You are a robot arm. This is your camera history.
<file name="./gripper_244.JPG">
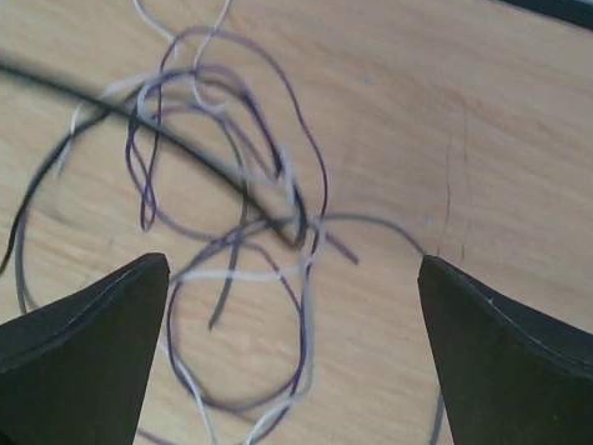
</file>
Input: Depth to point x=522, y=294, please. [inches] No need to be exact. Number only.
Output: 10
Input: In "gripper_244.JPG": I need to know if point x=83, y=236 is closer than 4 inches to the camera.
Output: no
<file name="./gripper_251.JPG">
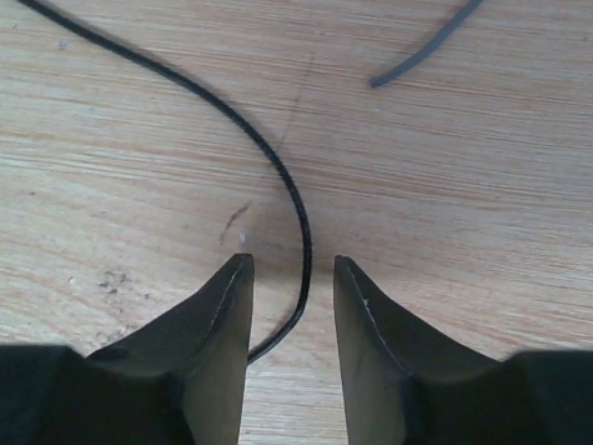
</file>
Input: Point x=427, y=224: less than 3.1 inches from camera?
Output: no
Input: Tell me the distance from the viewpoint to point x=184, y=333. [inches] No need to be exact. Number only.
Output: 3
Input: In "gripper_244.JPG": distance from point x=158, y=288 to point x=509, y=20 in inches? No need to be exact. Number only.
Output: 10
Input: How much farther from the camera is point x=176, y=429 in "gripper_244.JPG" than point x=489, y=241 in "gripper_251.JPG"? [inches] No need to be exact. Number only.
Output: 3
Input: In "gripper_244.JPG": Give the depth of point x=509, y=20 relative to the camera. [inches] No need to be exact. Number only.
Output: 11
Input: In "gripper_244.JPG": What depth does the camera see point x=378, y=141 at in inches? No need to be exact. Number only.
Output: 11
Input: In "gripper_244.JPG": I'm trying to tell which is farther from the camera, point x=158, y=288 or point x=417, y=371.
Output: point x=417, y=371
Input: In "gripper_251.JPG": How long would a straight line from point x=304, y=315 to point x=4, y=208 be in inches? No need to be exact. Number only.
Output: 4
